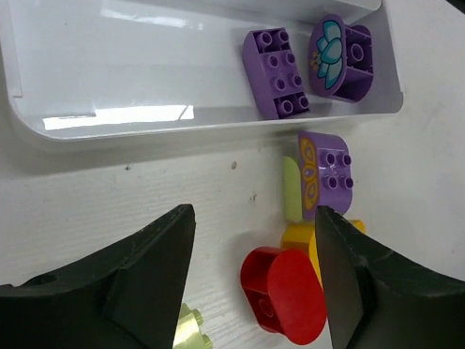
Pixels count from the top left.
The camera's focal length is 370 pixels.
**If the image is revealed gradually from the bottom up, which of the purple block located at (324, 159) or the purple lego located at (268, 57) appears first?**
the purple block

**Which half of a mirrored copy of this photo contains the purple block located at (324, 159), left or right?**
left

